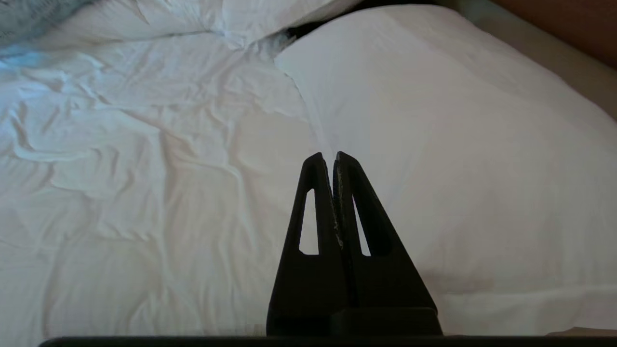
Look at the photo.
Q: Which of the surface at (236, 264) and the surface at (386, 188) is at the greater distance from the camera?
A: The surface at (236, 264).
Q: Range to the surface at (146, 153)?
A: Approximately 0.663 m.
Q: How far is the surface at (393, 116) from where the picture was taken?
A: Approximately 0.391 m.
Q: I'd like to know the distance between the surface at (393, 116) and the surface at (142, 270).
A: Approximately 0.433 m.
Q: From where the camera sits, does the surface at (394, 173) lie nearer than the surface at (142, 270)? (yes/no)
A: Yes.
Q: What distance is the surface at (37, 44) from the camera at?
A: Approximately 1.087 m.
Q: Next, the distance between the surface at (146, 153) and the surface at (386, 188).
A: Approximately 0.547 m.
